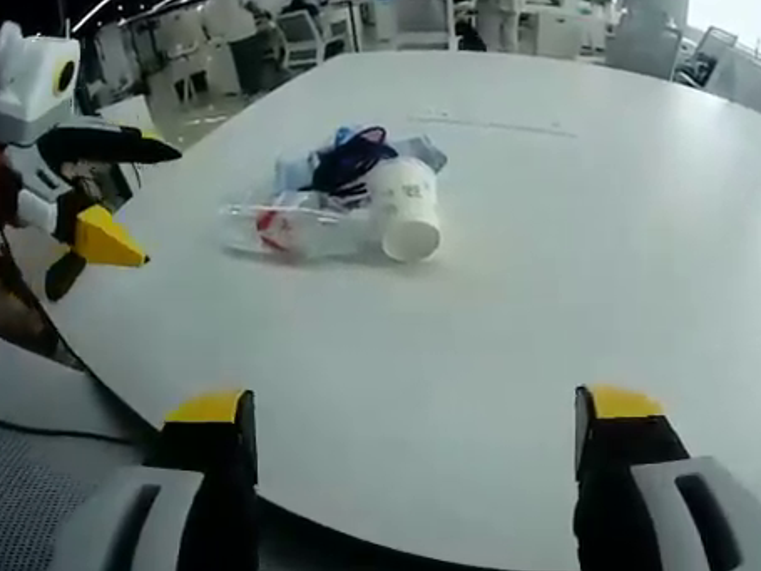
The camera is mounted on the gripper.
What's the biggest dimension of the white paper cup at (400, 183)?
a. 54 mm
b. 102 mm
b. 102 mm
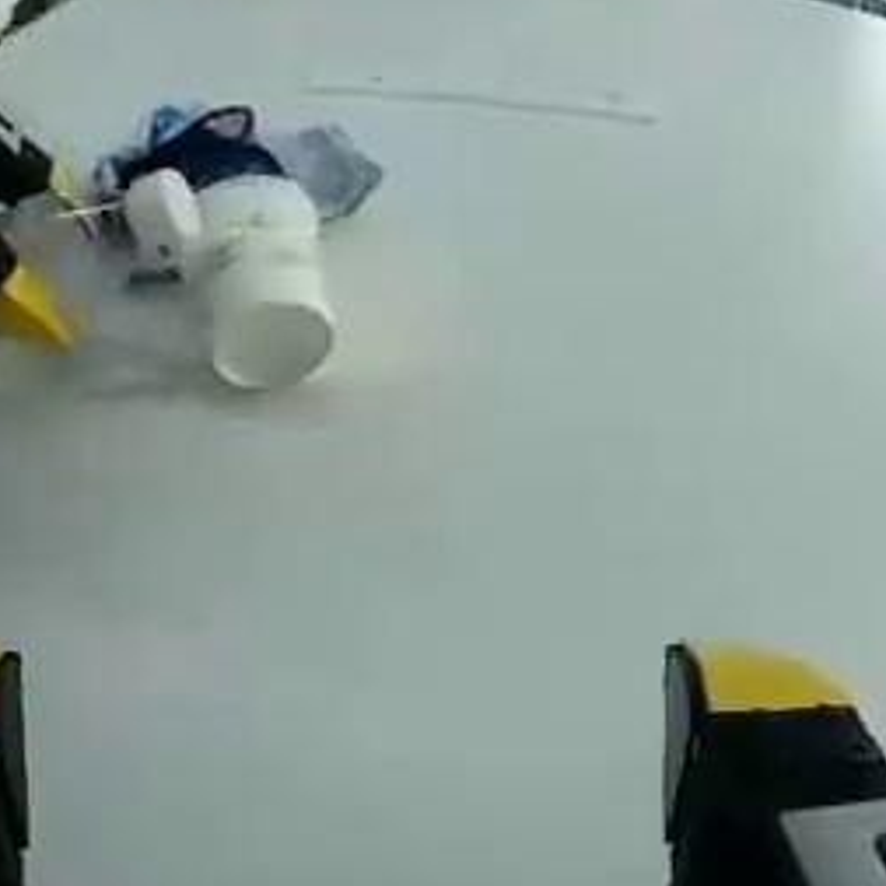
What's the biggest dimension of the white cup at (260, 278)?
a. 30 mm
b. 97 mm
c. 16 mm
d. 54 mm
b. 97 mm
